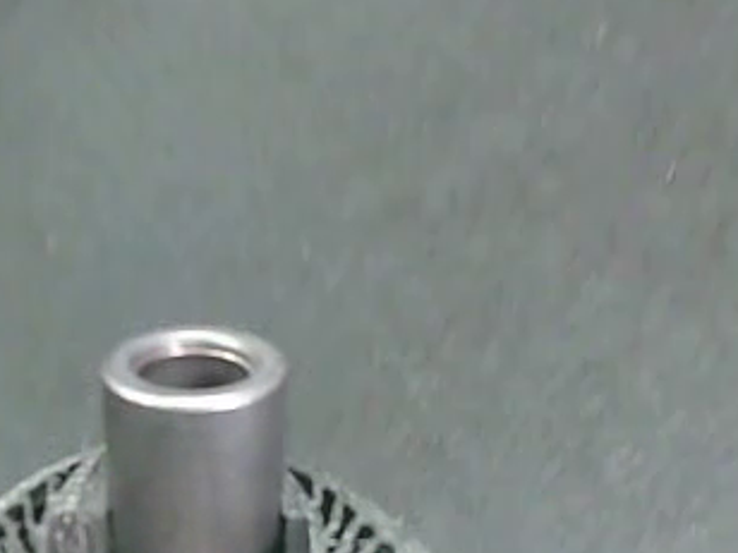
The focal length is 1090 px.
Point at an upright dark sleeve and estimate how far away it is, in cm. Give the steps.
Pixel: (192, 439)
Endpoints: (113, 509), (281, 509)
Size in pixels = 281 - 113 = 168 px
Physical size ~ 1.8 cm
Distance = focal length * physical size / size in pixels = 1090 * 1.8 / 168 = 11.7 cm
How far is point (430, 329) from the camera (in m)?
0.216
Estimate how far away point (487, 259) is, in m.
0.221
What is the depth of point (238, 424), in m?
0.112
